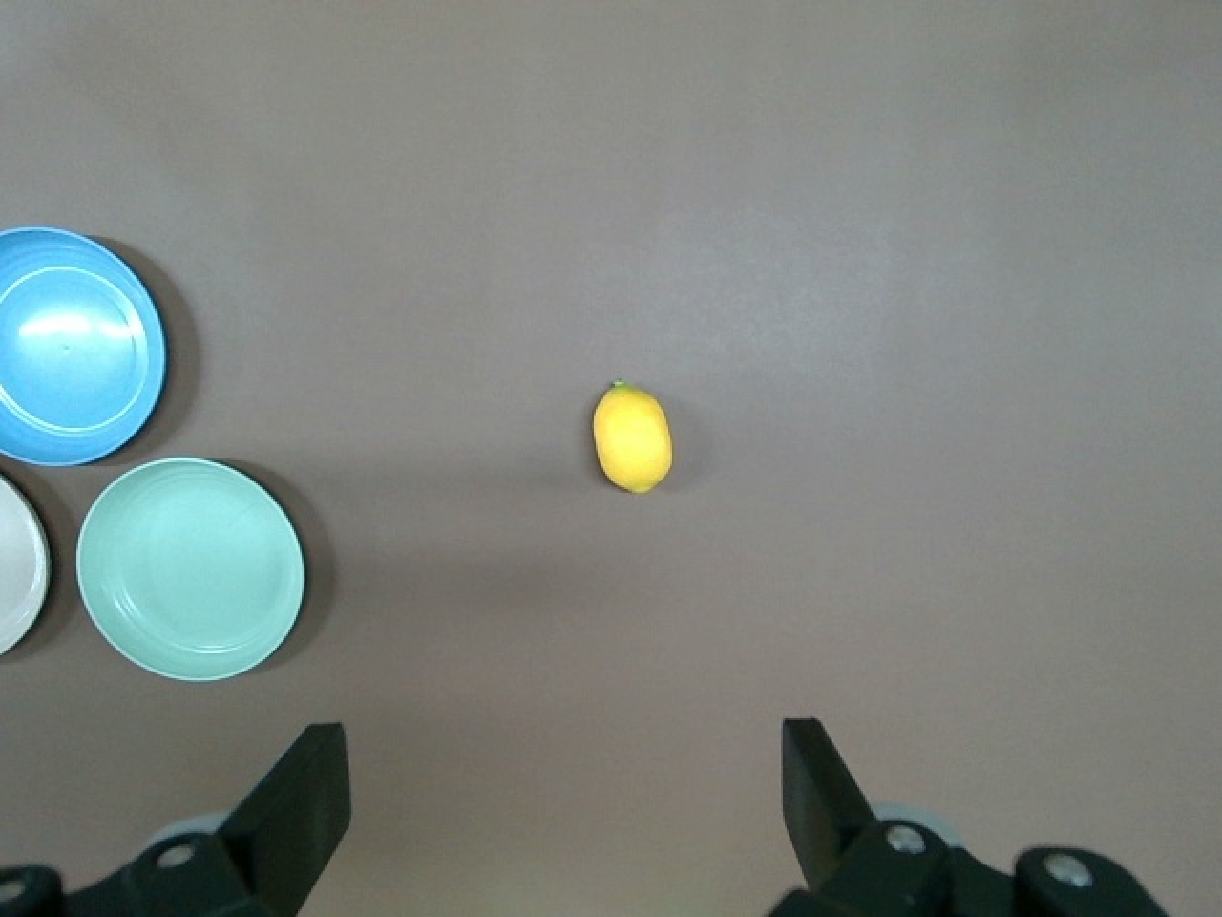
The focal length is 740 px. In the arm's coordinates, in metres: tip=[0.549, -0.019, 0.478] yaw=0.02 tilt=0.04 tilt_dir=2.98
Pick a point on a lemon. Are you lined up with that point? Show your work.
Lemon: at (631, 419)
Spot straight below the gripper: (619, 476)
Error right in the image ~ 0.010 m
Error up in the image ~ 0.047 m
Image right, in the arm's axes = (cos(yaw), sin(yaw)) = (cos(0.02), sin(0.02)) = (1.000, 0.020)
Image up, in the arm's axes = (-sin(yaw), cos(yaw)) = (-0.020, 1.000)
Move = error right * image right + error up * image up = 0.010 * (1.000, 0.020) + 0.047 * (-0.020, 1.000) = (0.009, 0.047) m
Goal = tip + move = (0.549, -0.019) + (0.009, 0.047) = (0.558, 0.028) m
Length of the move = sqrt(0.009**2 + 0.047**2) = 0.048 m
Lined up (within 0.02 m)? 0.048 >= 0.02, so no
